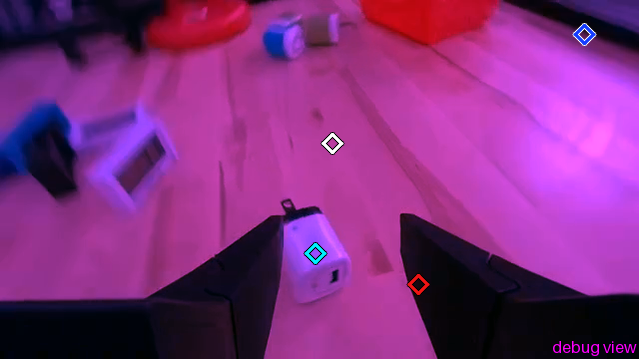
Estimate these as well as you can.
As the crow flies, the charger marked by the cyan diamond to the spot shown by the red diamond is 61 mm.
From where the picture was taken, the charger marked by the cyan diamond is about 144 mm away.
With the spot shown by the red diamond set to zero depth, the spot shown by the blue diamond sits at 222 mm.
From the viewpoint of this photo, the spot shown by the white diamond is 244 mm away.
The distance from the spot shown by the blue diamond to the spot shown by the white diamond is 281 mm.
